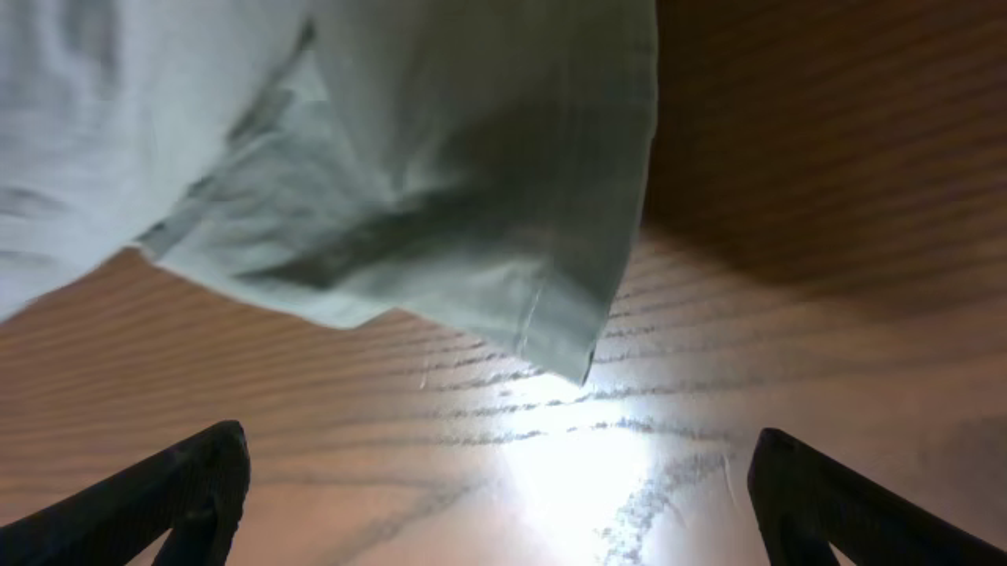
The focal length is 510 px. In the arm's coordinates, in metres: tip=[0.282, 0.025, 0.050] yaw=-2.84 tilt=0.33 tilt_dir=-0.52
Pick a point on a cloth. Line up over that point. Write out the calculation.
Cloth: at (425, 187)
Going straight down, the gripper lands at: (545, 359)
Error right in the image: about -0.038 m
Error up in the image: about 0.050 m
Image right, in the arm's axes = (cos(yaw), sin(yaw)) = (cos(-2.84), sin(-2.84)) = (-0.955, -0.297)
Image up, in the arm's axes = (-sin(yaw), cos(yaw)) = (0.297, -0.955)
Move = error right * image right + error up * image up = -0.038 * (-0.955, -0.297) + 0.050 * (0.297, -0.955) = (0.051, -0.036) m
New position = tip + move = (0.282, 0.025) + (0.051, -0.036) = (0.333, -0.011) m
Length of the move = sqrt(0.051^2 + (-0.036)^2) = 0.062 m
Lined up before the move (within 0.02 m)? 0.062 >= 0.02, so no
